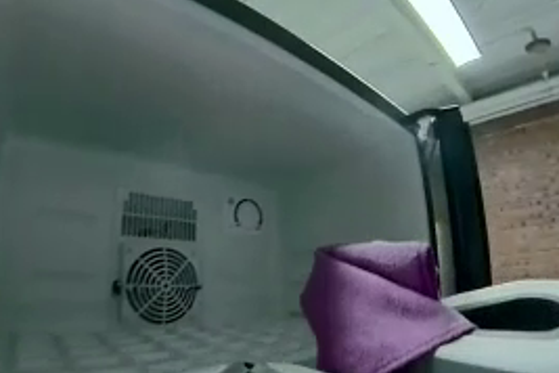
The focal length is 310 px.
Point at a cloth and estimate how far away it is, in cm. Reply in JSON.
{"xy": [371, 304], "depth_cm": 14.5}
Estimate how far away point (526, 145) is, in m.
2.398
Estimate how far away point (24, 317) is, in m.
0.245
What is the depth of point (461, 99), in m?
2.682
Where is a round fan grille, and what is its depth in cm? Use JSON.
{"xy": [162, 286], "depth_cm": 32.2}
